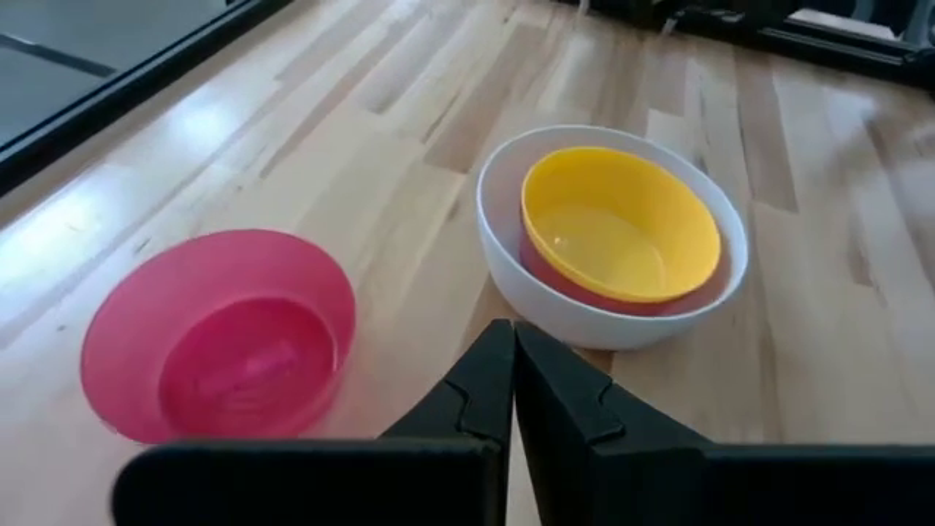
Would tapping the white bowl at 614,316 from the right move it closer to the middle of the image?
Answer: Yes
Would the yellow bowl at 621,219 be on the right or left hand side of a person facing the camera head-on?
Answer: Left
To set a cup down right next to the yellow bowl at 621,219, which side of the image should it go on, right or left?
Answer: Right
